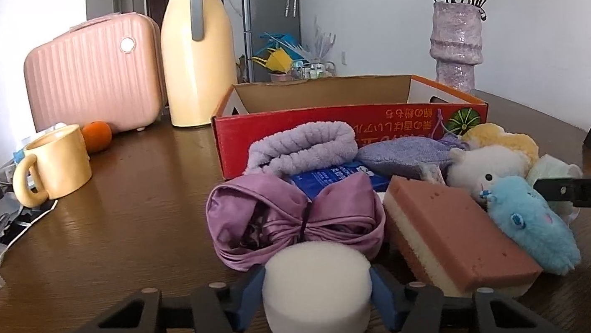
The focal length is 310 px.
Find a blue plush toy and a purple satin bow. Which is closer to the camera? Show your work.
Blue plush toy: at (517, 207), depth ≈ 17.2 cm
Purple satin bow: at (256, 215), depth ≈ 20.0 cm
Comparison: 17.2 < 20.0
Answer: blue plush toy
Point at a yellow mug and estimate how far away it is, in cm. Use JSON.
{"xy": [56, 160], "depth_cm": 29.7}
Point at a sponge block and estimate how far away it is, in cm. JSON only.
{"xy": [317, 287], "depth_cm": 12.5}
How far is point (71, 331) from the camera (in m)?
0.147
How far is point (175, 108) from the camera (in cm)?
52.3
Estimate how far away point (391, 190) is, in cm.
20.5
